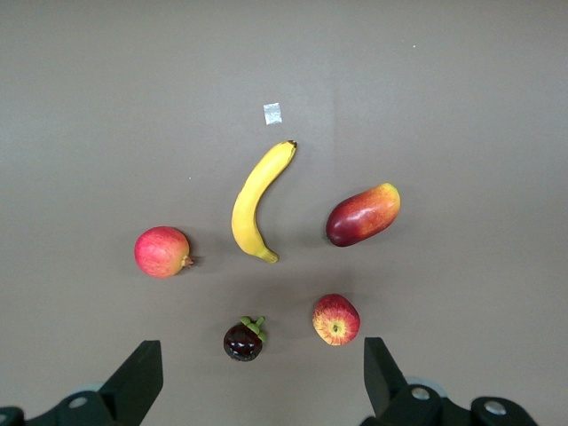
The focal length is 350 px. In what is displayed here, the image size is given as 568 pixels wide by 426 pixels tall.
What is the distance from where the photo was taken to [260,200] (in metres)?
0.541

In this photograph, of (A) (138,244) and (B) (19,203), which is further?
(B) (19,203)

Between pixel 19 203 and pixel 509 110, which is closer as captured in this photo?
pixel 509 110

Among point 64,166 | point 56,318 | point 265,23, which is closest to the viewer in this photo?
point 265,23

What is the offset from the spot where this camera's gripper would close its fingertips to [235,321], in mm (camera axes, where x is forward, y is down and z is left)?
(411, 114, 75)

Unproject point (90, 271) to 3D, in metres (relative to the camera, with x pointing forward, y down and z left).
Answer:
(0.570, 0.091, 0.328)

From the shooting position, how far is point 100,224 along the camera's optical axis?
556 millimetres

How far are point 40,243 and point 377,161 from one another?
1.850 feet

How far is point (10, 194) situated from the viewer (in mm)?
553

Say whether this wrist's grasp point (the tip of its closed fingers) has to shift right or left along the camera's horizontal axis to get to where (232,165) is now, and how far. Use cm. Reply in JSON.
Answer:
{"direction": "left", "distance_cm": 7.3}

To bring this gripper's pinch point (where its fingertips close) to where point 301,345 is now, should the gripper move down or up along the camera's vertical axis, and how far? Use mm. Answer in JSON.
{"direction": "down", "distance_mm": 155}

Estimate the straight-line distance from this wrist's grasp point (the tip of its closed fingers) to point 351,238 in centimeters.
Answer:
35.0

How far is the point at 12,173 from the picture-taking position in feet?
1.796

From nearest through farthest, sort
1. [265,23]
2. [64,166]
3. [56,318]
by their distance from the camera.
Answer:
[265,23], [64,166], [56,318]

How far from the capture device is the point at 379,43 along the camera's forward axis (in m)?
0.498

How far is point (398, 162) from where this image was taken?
524 mm

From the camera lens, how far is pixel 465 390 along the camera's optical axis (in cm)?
58.1

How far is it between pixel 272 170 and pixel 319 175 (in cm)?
7.7

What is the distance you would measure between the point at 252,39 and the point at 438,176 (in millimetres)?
347

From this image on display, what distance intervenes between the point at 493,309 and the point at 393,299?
0.162m

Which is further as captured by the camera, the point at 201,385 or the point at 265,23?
the point at 201,385

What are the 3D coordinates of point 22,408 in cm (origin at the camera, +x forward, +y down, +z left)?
(61.8, 34.6, 47.6)

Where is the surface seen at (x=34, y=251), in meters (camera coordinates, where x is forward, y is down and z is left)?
(0.568, 0.058, 0.421)

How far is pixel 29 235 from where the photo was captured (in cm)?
56.4

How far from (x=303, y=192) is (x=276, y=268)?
13.1 cm

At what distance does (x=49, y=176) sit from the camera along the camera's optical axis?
54.6 cm

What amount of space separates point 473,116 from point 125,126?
52.9cm
